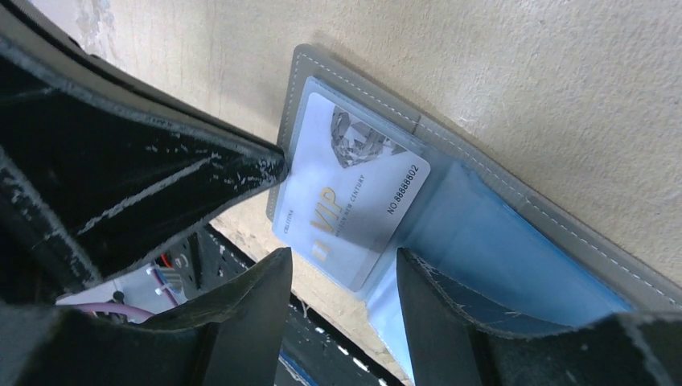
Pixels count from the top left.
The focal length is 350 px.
Jaw opening for the white credit card? Tell me briefly.
Somewhere near 0.054 m.
What's the depth of the white credit card in this frame? Tell me briefly.
0.146 m, roughly.
